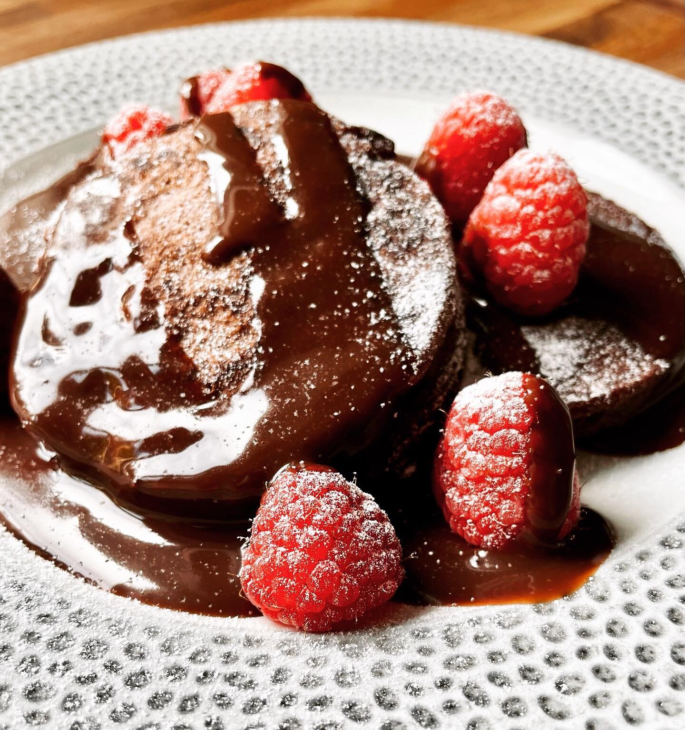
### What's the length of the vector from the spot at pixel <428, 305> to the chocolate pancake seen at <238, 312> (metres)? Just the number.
0.028

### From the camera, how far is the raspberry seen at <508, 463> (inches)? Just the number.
6.3

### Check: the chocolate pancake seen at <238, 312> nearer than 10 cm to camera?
No

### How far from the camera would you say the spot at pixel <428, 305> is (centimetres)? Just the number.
17.5

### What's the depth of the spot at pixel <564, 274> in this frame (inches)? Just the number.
7.4

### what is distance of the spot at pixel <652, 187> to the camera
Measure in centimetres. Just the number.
22.7

